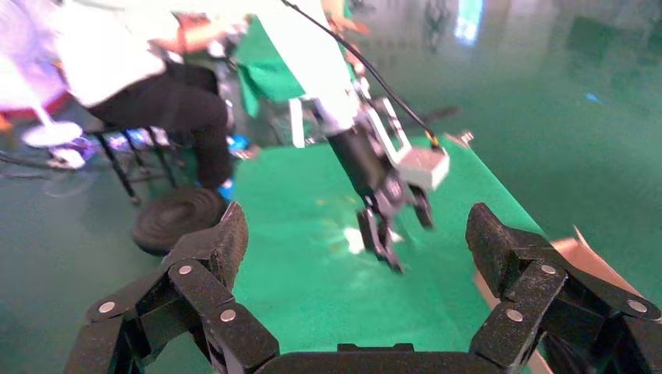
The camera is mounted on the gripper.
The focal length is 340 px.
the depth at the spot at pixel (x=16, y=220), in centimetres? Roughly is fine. Estimated at 171cm.
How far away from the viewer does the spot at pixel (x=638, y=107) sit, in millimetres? Around 2384mm.
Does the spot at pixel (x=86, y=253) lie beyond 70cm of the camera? Yes.
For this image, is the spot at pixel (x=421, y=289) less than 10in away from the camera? No.
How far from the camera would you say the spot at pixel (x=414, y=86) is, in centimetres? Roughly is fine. About 273cm.
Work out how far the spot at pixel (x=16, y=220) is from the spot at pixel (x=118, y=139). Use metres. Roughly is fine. 0.66m
